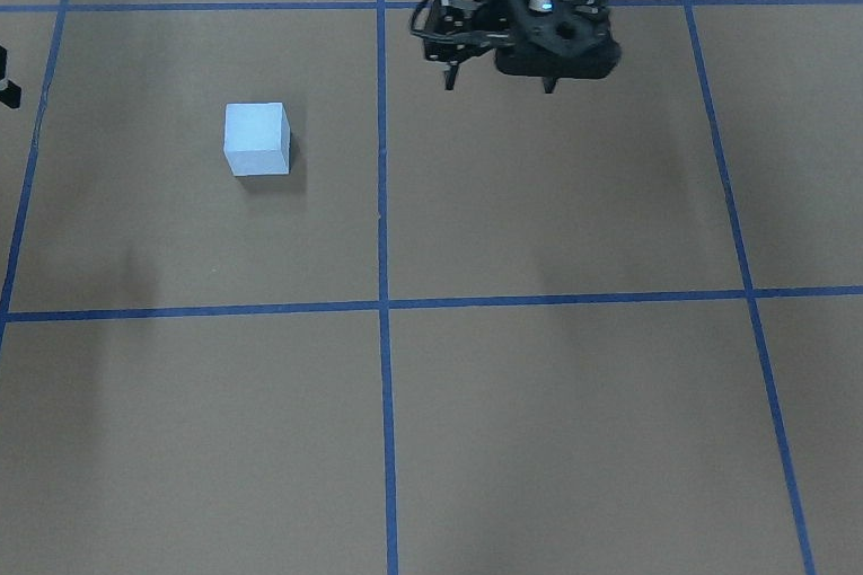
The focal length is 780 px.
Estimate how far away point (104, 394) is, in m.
0.786
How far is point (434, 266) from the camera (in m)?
0.853
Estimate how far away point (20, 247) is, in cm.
84.4
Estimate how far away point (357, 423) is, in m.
0.780
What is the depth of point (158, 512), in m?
0.743
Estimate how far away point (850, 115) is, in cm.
96.5
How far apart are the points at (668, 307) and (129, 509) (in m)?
0.584
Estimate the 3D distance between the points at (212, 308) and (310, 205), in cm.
15.4
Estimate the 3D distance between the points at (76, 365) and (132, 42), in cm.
40.2
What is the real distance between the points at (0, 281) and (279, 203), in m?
0.300
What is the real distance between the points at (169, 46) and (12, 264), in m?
0.314
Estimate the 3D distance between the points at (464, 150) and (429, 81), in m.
0.104
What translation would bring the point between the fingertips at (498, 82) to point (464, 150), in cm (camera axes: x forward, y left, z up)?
20.8, 2.4, -4.6
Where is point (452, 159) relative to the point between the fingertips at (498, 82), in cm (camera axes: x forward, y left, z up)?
20.4, 3.7, -5.7
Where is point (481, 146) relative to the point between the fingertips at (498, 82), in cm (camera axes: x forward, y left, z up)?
21.4, 0.4, -4.0
